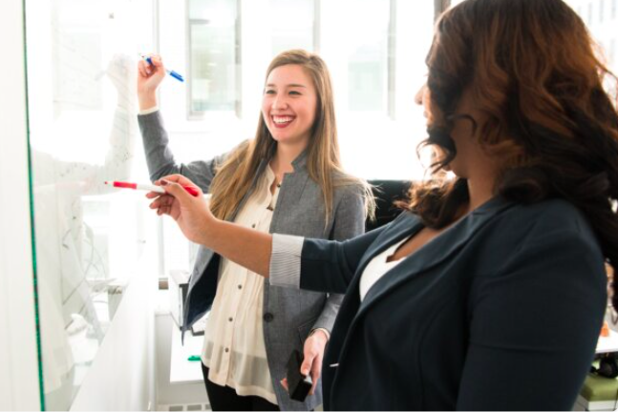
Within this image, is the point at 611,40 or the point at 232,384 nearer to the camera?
the point at 232,384

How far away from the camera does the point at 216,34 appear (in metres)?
2.66

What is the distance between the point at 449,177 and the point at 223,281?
79cm

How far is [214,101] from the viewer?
8.89ft

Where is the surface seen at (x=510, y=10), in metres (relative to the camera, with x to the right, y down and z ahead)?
(0.25, -0.24, 0.65)

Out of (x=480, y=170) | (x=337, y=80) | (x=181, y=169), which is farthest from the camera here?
(x=337, y=80)

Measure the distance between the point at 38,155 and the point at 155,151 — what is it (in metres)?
1.02

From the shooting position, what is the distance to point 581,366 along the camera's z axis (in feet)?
1.80

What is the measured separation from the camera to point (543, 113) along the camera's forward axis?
61 centimetres

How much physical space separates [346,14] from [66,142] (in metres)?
2.26

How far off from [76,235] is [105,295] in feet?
0.94

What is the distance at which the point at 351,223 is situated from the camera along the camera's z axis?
1.41 m

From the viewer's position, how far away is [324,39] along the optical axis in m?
2.70

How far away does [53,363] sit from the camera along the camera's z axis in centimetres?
65

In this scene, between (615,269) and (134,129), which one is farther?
(134,129)

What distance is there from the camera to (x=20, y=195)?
57cm

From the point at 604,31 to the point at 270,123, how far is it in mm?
2067

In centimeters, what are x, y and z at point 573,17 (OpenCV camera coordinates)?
(33, -24, 65)

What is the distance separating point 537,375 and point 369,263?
1.23ft

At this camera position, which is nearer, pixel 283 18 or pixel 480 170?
pixel 480 170

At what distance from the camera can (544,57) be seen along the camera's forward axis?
24.5 inches

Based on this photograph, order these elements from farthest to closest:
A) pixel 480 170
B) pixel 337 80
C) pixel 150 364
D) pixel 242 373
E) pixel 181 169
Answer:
pixel 337 80 → pixel 150 364 → pixel 181 169 → pixel 242 373 → pixel 480 170

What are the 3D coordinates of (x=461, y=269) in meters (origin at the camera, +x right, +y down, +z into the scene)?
(0.18, 0.08, 0.62)
